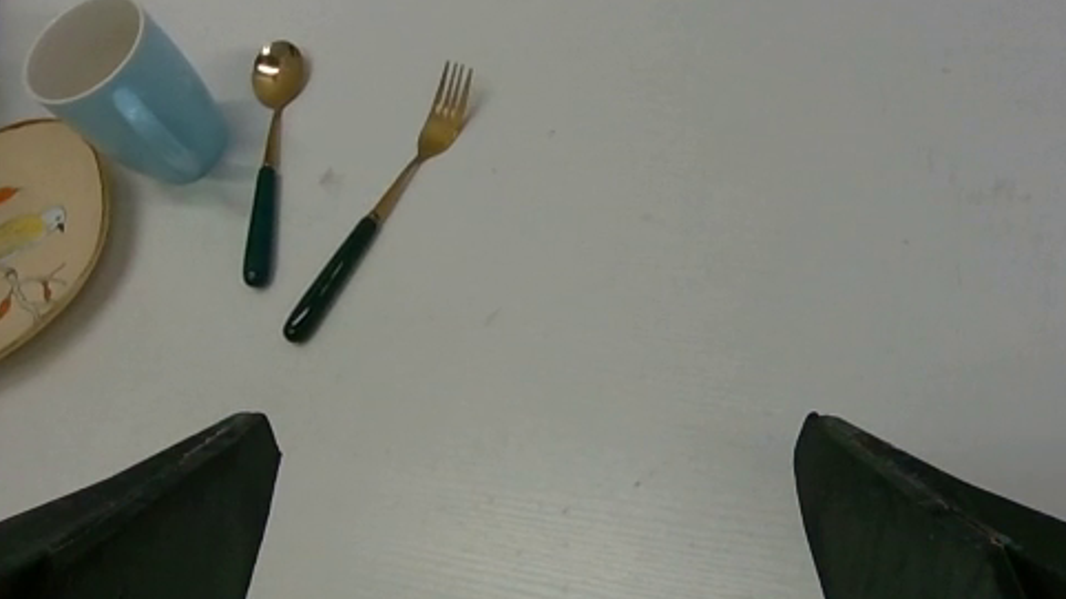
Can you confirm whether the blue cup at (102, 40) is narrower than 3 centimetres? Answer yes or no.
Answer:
no
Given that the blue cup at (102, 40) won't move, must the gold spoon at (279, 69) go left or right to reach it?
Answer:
left
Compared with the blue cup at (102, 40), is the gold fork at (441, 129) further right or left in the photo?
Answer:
right
